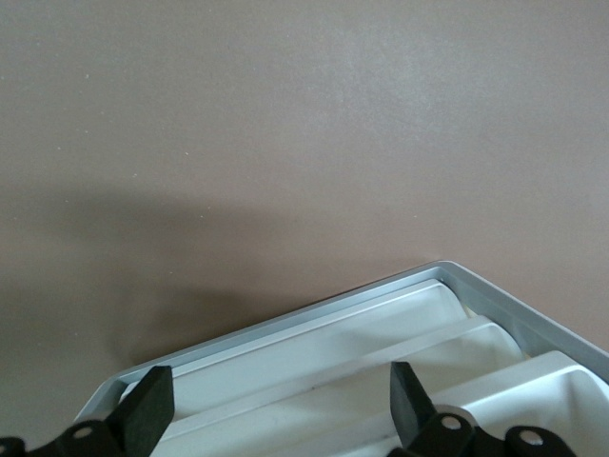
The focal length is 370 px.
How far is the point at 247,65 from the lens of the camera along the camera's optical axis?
0.812ft

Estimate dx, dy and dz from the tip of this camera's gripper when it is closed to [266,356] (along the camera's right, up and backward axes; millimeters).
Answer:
(-18, -24, -92)

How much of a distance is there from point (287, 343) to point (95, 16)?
24.9 cm

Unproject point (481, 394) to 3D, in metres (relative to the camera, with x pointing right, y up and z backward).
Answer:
(0.071, -0.066, -0.149)

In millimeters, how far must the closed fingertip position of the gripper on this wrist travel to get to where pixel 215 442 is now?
64

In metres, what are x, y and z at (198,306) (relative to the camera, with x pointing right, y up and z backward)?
(-0.085, -0.057, -0.287)

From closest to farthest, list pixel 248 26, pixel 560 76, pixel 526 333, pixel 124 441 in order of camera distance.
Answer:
pixel 124 441 < pixel 526 333 < pixel 248 26 < pixel 560 76

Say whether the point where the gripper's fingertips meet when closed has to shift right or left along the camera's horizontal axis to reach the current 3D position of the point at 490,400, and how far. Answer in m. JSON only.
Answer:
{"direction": "right", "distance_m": 0.084}

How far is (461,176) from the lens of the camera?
0.279 meters

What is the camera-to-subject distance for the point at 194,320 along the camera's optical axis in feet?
0.950

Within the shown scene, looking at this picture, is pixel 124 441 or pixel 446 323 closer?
pixel 124 441

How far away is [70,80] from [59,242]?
11.3 cm

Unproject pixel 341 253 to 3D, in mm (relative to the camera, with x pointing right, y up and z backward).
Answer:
(26, -16, -286)

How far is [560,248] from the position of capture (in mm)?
301

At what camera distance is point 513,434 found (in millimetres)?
98

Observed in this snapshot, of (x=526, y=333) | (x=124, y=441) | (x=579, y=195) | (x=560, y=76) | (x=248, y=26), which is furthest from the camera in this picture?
(x=579, y=195)

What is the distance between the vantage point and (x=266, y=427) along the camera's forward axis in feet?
0.623

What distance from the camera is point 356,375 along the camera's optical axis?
0.200 m

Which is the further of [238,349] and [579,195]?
[579,195]

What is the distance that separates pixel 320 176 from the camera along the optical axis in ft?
0.886

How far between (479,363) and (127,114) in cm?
26.5

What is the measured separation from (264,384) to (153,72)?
21.8 centimetres

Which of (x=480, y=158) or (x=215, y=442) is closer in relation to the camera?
(x=215, y=442)

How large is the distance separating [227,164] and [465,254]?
19.8 centimetres

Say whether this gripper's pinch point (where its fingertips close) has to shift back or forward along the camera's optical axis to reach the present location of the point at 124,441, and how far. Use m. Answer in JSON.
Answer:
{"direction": "back", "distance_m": 0.054}

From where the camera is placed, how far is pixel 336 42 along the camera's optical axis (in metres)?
0.249

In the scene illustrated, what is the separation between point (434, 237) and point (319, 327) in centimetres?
11.4
